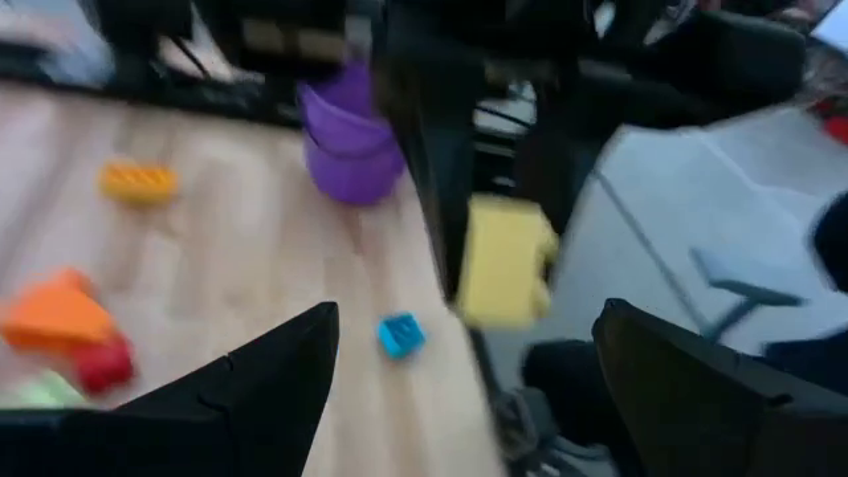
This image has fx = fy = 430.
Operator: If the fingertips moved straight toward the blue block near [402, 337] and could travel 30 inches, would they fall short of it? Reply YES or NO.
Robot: NO.
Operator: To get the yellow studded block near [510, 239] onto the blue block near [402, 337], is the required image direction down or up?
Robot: Down.
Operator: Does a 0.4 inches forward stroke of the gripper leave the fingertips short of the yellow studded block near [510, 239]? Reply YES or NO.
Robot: YES.
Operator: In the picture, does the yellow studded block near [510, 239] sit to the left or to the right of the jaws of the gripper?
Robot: Right.
